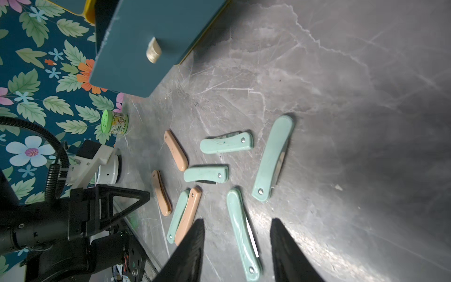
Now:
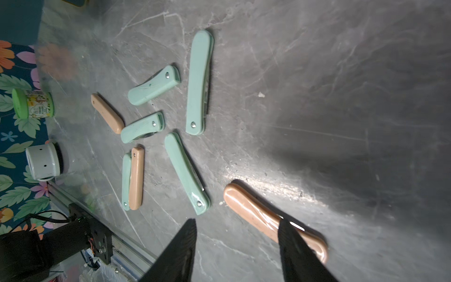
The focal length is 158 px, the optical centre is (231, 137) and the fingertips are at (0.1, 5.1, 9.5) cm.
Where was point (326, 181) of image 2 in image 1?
out of view
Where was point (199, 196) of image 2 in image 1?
[253, 262]
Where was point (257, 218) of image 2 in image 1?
out of view
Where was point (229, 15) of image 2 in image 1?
[313, 109]
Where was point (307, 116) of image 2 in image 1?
[391, 226]
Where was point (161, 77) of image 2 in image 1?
[237, 140]
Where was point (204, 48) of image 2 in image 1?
[285, 130]
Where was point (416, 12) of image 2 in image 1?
out of view
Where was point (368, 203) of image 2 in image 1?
out of view
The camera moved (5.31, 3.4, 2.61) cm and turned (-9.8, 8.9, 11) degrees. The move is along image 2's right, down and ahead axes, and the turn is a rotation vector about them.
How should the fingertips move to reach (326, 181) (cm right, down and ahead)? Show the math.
Same point in image 1: out of view, so can't triangulate
Estimated depth ~ 12.2 cm
Right of the camera ~ 7.3 cm
Down from the camera ~ 3.1 cm
Offset = (right, down, depth) - fingertips = (7.3, 3.1, 12.2) - (0.1, 5.1, 9.5) = (7.2, -2.0, 2.7) cm
If I closed now, would that point be between the fingertips? no
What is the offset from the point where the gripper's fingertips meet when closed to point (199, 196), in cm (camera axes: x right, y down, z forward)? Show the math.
Same point in image 1: (253, 262)
Lens distortion: small
Without the rotation = (253, 262) rotated by (9.8, -8.9, -11) degrees = (246, 218)
Parallax in x = 246 - 199 = 47 px
Pixels from centre = 246 - 231 = 15 px
Depth = (focal length * move right - pixels from centre * move ahead) / parallax = (158 * 5.31 - 15 * 2.61) / 47 = (838.98 - 39.15) / 47 = 799.83 / 47 = 17.0 cm
Right of the camera ~ -3.5 cm
Down from the camera ~ 5.9 cm
Offset = (right, down, depth) - fingertips = (-3.5, 5.9, 17.0) - (0.1, 5.1, 9.5) = (-3.6, 0.8, 7.5) cm
If I closed now, would that point be between the fingertips? no
